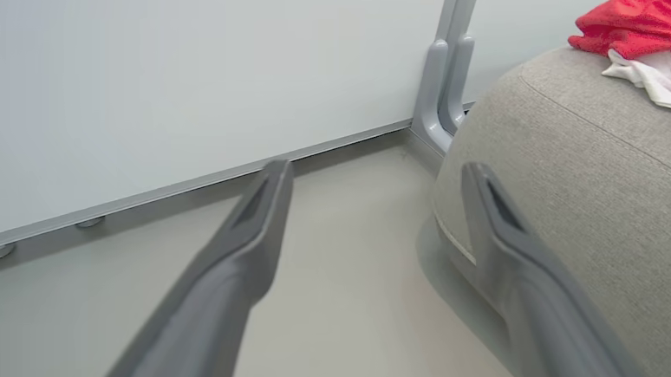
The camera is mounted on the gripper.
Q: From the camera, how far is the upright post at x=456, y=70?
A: Roughly 76.3 cm.
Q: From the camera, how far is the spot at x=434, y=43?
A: Roughly 69.6 cm.
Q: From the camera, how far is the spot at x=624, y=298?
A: Roughly 35.8 cm.
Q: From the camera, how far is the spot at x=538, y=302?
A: Roughly 7.3 cm.
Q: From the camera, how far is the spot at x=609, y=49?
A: Roughly 41.5 cm.
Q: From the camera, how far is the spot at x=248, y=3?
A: Roughly 49.2 cm.
